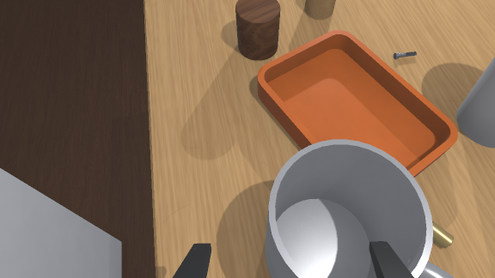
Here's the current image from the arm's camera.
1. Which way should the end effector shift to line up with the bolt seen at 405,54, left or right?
right
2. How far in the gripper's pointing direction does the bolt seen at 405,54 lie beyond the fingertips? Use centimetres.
about 22.5 cm
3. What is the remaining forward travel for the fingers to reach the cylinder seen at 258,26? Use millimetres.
about 192 mm
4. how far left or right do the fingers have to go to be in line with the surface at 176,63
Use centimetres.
left: 10.0 cm
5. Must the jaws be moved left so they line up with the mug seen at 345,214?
nope
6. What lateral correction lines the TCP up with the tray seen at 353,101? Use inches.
right: 2.5 in
